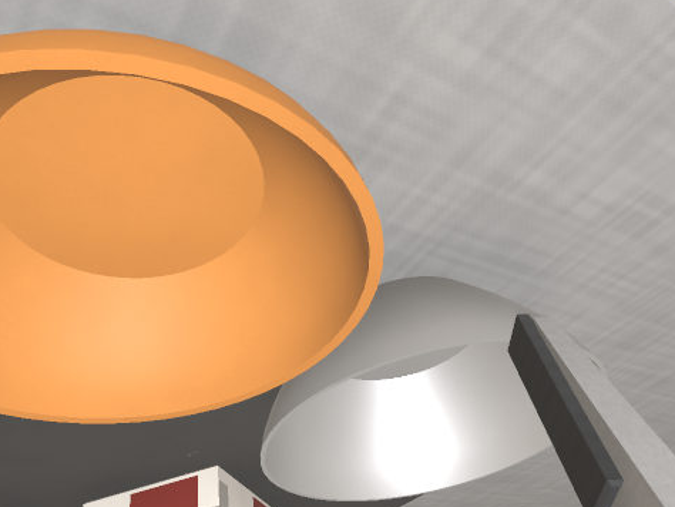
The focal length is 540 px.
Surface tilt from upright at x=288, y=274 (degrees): 38
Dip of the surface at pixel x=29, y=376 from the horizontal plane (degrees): 72
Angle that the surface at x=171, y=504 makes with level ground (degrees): 90
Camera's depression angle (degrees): 40
